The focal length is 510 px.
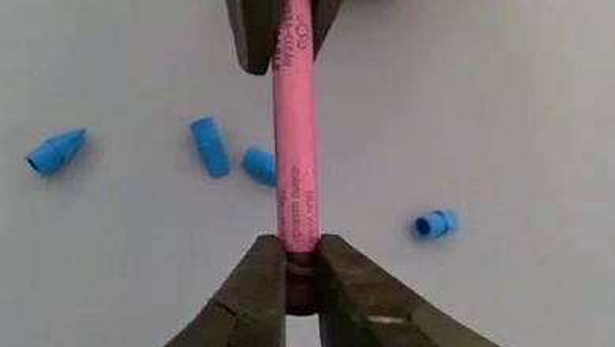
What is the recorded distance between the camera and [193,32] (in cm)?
24.2

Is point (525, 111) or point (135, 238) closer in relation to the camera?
point (135, 238)

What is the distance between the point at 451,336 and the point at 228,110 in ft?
0.587

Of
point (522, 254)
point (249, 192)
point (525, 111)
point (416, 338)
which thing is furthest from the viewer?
point (525, 111)

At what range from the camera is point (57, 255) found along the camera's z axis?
0.185 metres

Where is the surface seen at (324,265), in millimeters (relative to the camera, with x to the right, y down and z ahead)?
(3, 17, 95)

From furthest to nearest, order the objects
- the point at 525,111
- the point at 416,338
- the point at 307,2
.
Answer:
the point at 525,111, the point at 307,2, the point at 416,338

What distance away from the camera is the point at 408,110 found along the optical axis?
0.261 meters

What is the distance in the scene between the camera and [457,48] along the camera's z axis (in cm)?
28.7

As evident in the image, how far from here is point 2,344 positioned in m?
0.169

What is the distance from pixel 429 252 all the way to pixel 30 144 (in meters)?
0.174

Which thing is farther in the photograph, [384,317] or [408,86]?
[408,86]

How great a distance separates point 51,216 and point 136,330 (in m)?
0.055

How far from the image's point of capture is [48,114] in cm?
20.5

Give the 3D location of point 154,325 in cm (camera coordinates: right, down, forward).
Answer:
(-5.7, 5.6, 18.7)

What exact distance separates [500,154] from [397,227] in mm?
73

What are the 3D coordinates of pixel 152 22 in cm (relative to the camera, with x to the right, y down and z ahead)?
(-7.3, -7.0, 23.7)

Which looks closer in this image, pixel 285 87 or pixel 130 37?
pixel 285 87

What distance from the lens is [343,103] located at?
0.251 meters

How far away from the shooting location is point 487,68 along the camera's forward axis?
0.287 m

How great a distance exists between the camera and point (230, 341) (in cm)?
6.3

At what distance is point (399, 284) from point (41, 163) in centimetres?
15.7

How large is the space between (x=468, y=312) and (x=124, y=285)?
0.144 m
